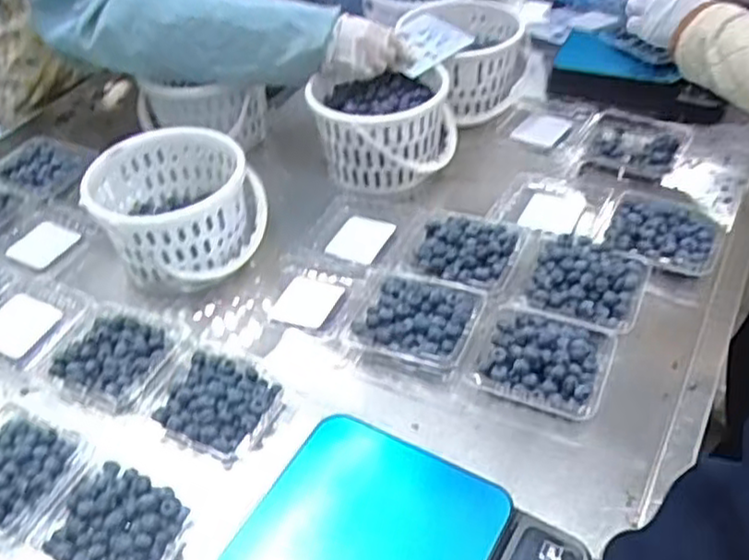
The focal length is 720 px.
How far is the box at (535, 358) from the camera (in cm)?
70.3
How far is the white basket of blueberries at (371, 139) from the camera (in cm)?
93.7
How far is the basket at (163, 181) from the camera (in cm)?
84.8
